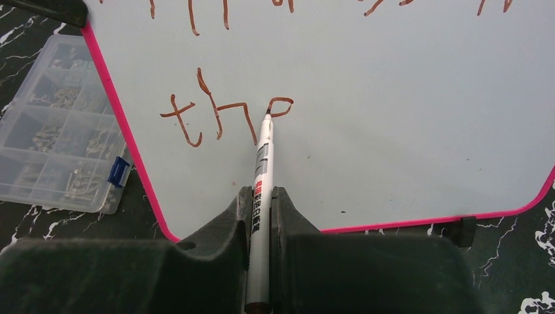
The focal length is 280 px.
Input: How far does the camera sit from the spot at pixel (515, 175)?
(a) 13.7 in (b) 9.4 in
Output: b
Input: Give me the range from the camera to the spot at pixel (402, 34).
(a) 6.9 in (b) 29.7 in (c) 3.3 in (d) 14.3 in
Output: a
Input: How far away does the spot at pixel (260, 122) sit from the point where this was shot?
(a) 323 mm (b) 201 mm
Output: b
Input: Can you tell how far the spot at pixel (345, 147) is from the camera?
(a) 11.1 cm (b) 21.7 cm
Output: b
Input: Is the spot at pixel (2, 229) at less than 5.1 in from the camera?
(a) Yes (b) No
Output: b
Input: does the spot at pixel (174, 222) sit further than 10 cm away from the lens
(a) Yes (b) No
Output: a
